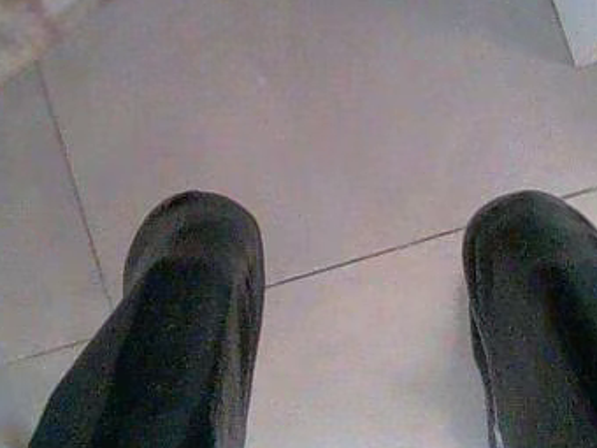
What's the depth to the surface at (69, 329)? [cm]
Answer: 73.4 centimetres
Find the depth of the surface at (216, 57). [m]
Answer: 0.684 metres
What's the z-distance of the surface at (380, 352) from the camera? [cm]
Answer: 67.1 centimetres
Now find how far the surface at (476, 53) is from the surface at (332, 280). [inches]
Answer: 9.7 inches
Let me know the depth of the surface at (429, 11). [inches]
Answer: 25.0 inches
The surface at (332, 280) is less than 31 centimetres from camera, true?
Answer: no
